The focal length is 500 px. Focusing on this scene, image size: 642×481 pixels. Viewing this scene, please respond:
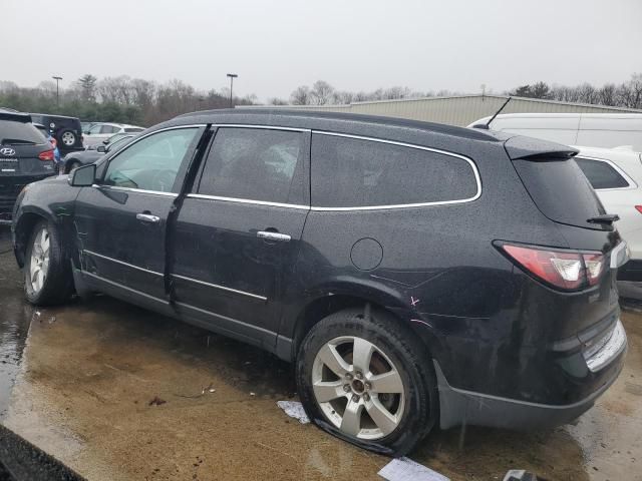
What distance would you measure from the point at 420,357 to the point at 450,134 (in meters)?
1.12

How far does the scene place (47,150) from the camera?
7.48 metres

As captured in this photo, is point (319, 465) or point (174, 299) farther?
point (174, 299)

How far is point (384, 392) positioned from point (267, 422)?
0.82 meters

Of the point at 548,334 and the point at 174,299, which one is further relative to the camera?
the point at 174,299

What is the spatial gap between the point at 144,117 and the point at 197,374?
50.7 metres

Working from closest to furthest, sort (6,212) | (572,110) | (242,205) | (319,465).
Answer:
(319,465) → (242,205) → (6,212) → (572,110)

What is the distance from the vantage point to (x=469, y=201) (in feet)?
7.72

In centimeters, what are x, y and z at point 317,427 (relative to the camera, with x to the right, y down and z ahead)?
(-2, 108, 289)

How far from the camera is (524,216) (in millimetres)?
2252

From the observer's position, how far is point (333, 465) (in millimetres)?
2561

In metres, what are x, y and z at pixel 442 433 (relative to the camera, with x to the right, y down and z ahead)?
(0.71, 1.12, 2.92)

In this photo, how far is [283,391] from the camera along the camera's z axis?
3.31m

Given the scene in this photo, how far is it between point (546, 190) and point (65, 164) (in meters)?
12.6

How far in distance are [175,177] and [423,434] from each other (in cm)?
227

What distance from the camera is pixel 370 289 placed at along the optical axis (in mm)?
2463

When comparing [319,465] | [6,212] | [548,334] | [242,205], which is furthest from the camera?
[6,212]

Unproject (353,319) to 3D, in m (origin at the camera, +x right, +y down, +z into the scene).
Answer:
(0.17, 0.41, 2.58)

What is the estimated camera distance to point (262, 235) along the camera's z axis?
2854mm

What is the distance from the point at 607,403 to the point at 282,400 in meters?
2.22

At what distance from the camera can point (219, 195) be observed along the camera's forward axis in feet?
10.4

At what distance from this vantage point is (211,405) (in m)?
3.08
